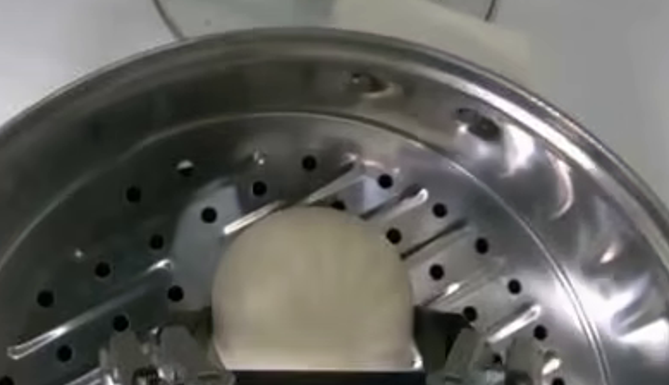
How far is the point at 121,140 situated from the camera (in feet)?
0.731

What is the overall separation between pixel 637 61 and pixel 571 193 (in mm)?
313

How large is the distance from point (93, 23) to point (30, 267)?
23.7 centimetres

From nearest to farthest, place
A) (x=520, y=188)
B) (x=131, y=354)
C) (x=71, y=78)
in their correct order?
1. (x=131, y=354)
2. (x=520, y=188)
3. (x=71, y=78)

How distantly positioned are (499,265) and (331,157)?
88 millimetres

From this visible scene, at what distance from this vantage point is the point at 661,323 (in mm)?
208

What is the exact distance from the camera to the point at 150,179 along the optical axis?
9.29 inches

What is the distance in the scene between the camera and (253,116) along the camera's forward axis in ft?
0.791

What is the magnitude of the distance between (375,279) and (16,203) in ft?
0.470

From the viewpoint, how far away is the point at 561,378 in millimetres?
252

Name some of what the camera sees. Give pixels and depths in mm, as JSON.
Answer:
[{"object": "tray", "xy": [539, 296], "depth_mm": 253}]

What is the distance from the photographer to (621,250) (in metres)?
0.212

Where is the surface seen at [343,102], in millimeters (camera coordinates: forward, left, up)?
(235, -3, 38)

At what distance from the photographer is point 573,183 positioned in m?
0.211

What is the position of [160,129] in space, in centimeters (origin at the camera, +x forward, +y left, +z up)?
(23.1, 7.3, 2.6)

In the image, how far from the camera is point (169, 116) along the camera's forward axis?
0.225 metres

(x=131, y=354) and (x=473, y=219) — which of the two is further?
(x=473, y=219)

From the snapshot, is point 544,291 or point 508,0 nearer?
point 544,291
